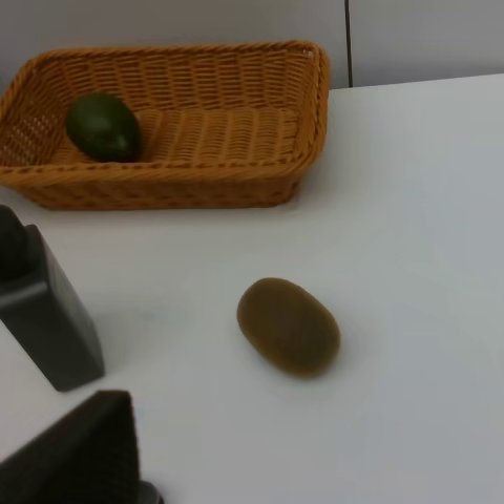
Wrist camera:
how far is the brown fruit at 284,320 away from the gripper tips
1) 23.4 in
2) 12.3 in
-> 2
